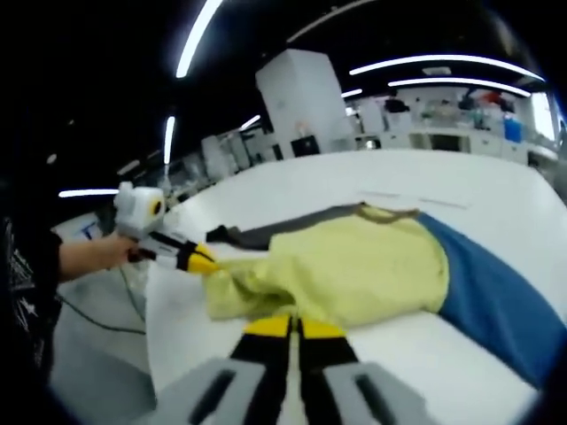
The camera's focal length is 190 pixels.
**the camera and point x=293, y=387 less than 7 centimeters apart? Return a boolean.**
false

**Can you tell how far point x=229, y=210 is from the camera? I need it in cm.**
Maybe 69.1 centimeters.

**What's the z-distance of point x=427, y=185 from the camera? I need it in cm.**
I'd estimate 37.9 centimeters.

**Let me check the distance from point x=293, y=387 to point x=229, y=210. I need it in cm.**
It's about 65.3 centimeters.

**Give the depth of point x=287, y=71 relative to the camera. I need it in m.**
2.160 meters, roughly.

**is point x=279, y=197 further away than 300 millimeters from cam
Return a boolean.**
true

